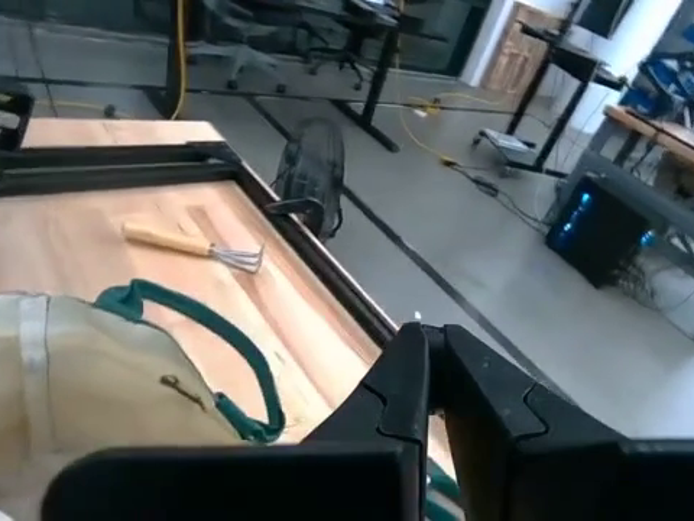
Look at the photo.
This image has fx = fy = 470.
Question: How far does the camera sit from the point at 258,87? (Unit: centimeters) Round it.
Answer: 341cm

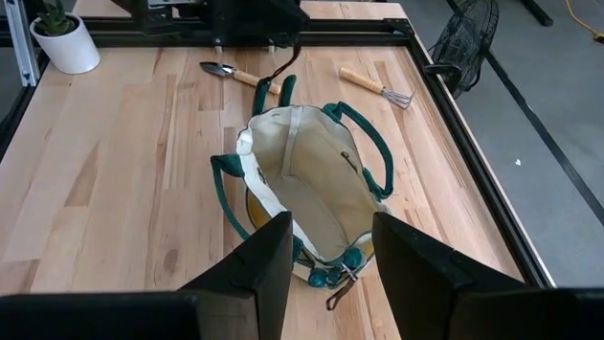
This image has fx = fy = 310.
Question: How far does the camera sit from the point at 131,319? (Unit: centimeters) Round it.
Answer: 3cm

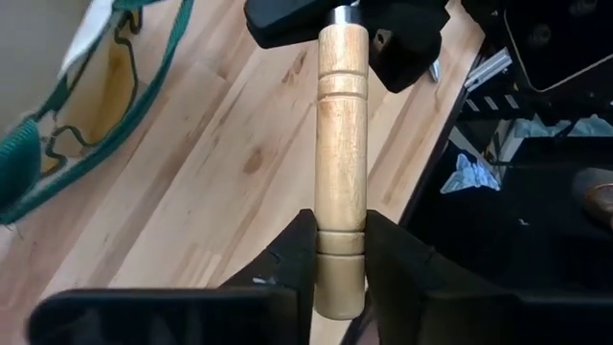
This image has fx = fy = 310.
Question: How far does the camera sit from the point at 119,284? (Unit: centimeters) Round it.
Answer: 29cm

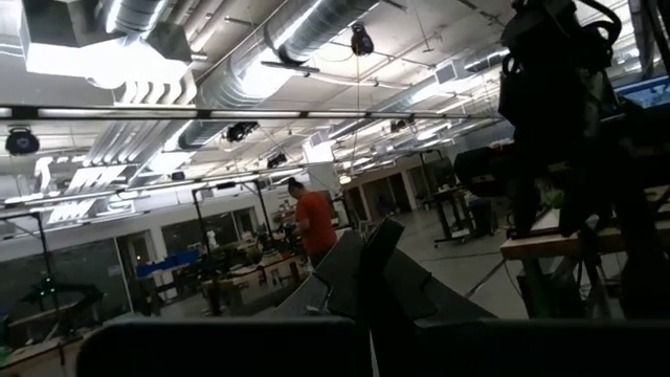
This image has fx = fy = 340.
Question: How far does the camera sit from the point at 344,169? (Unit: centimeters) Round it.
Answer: 519cm

